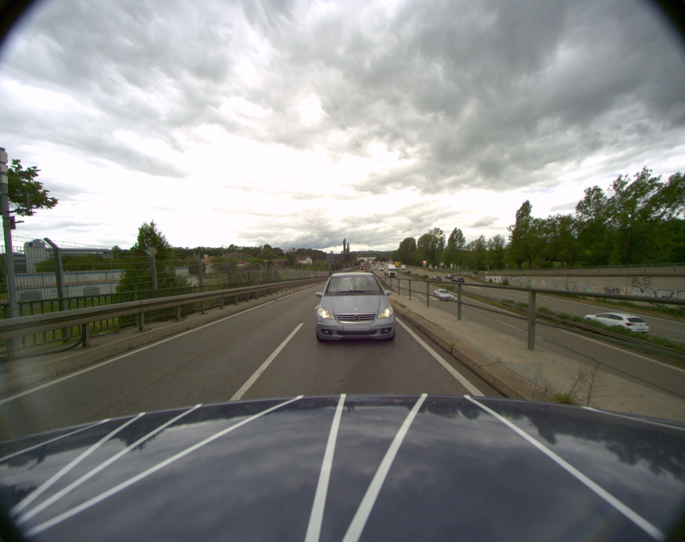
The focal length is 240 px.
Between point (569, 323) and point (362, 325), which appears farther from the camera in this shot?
point (569, 323)

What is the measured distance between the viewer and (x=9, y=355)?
13.6 feet

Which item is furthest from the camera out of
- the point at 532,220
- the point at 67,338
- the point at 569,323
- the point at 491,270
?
the point at 491,270

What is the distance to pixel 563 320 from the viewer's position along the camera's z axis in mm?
21881

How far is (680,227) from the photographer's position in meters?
31.7

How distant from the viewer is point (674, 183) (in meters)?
37.2

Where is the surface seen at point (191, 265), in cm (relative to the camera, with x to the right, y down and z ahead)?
(-614, -32, 972)

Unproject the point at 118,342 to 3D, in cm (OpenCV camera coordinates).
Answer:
(-543, 164, 580)

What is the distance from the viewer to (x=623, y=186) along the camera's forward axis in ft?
140

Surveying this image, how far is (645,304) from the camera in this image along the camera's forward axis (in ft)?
91.2

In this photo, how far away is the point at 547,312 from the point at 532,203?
5849 cm

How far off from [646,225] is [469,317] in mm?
37693

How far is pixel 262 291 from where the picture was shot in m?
14.7

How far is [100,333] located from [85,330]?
1534 millimetres

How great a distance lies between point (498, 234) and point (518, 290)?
41.0 m

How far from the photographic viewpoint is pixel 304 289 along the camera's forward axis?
82.2 ft

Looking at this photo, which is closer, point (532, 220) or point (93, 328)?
point (93, 328)

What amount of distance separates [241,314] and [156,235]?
18.1ft

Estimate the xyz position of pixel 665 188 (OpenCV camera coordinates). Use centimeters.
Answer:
(5002, -1325, 3739)

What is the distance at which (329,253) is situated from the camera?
69.8 m

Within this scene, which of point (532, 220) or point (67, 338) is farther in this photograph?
point (532, 220)

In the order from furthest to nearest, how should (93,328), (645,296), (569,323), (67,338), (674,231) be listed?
(674,231) → (645,296) → (569,323) → (67,338) → (93,328)

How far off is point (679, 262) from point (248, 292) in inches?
2081
